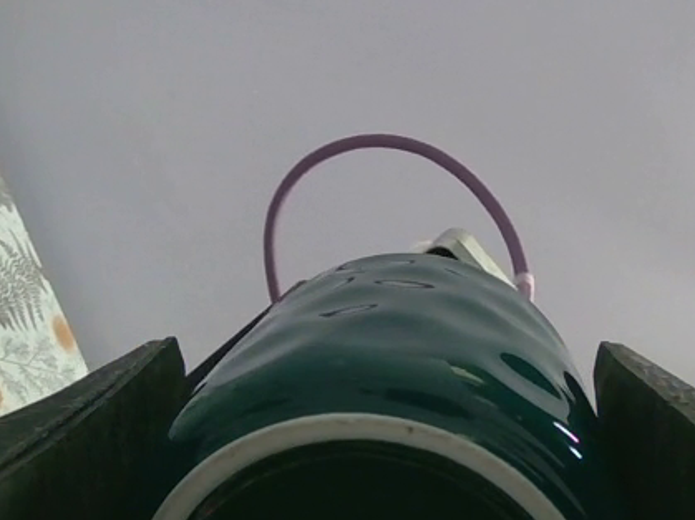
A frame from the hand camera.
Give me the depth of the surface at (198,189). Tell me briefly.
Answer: That's 32.0 inches.
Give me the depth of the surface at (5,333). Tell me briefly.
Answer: That's 25.7 inches.
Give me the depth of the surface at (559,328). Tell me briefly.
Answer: That's 33.5 inches.
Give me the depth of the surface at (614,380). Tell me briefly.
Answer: That's 5.0 inches.
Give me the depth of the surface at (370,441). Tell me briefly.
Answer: That's 3.7 inches.
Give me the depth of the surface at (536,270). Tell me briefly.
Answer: That's 33.1 inches.
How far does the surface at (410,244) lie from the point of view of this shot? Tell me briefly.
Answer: Depth: 32.6 inches.
